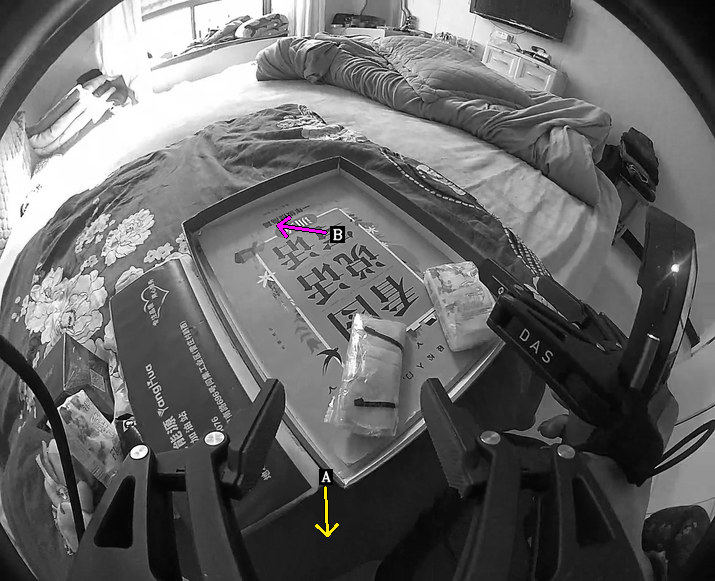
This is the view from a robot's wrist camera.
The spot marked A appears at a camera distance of 15.4 cm.
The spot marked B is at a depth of 29.3 cm.
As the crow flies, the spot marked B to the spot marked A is 30.6 cm.
